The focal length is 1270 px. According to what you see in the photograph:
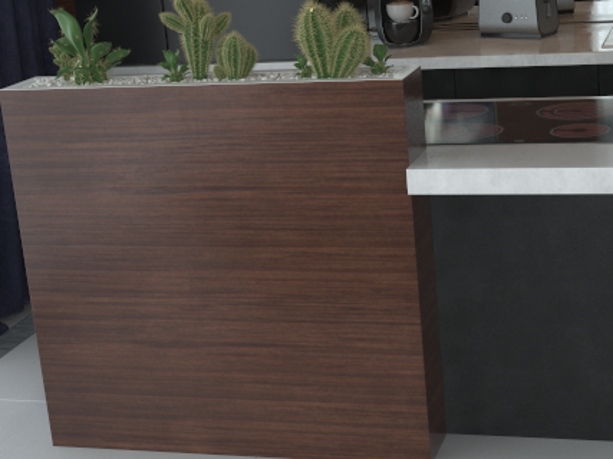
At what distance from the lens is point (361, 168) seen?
2947 mm

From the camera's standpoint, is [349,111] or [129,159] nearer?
[349,111]

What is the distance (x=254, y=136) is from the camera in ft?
9.87

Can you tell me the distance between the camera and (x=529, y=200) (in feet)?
9.92

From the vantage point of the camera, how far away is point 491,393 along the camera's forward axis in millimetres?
3209

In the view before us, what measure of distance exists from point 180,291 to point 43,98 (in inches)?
22.9

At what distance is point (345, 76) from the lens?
2938mm

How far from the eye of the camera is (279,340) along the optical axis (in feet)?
10.3

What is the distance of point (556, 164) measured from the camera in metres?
2.80

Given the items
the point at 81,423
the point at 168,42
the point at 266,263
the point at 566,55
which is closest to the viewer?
the point at 266,263

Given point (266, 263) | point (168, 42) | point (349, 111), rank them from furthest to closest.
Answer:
point (168, 42) → point (266, 263) → point (349, 111)

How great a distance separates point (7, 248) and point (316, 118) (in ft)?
6.06

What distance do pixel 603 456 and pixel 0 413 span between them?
5.60ft

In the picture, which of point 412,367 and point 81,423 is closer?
point 412,367

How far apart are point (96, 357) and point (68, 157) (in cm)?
53

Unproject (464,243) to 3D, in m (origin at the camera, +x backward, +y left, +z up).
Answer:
(-3.11, -0.39, -0.03)

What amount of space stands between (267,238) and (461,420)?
2.30ft

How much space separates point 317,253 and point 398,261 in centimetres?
20

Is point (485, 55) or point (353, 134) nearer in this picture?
point (353, 134)

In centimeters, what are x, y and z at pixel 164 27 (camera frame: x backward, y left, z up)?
(-466, 52, 74)

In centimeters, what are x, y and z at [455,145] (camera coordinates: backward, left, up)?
(-306, -36, 20)

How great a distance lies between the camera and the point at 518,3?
452 centimetres

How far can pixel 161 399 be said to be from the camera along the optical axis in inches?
130
